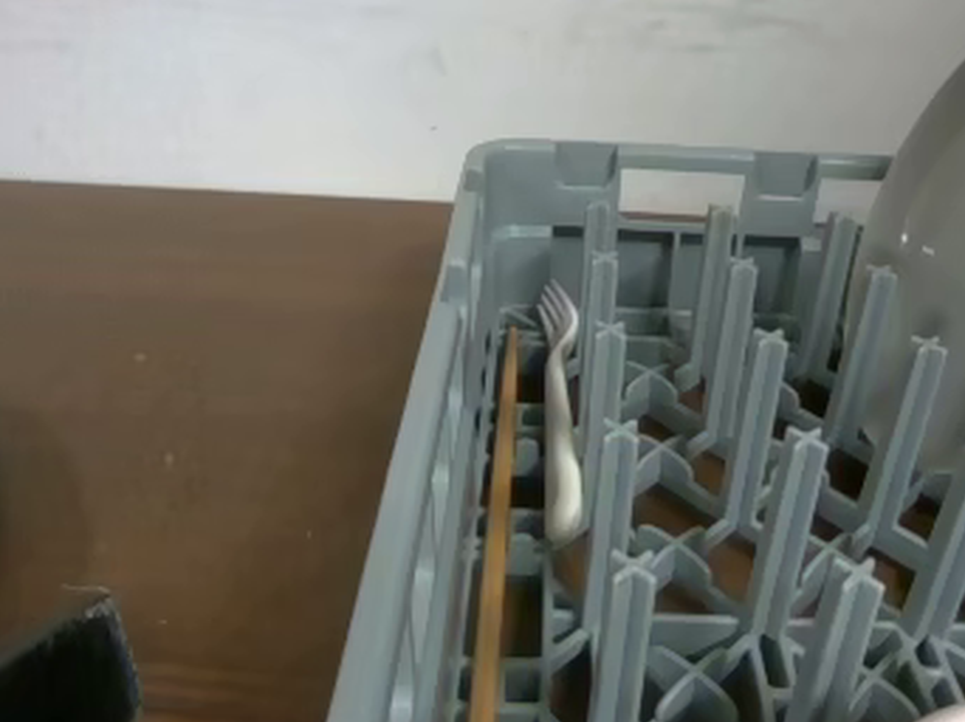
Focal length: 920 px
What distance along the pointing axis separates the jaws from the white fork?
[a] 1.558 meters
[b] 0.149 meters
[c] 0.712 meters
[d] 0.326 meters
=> d
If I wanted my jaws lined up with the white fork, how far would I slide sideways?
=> left: 0.006 meters
